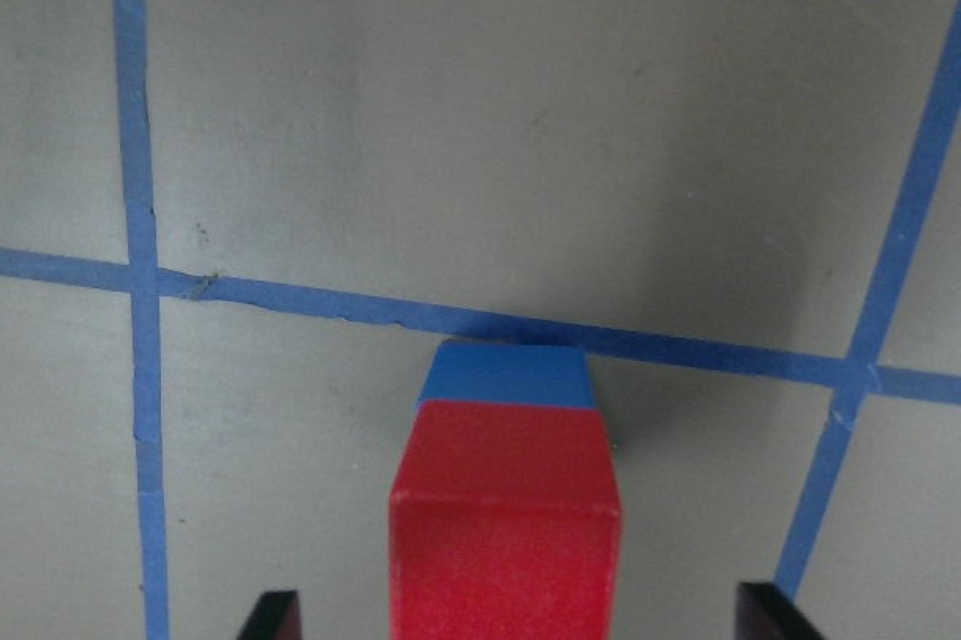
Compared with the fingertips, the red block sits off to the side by 0.2 centimetres to the left.
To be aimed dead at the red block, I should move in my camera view up.
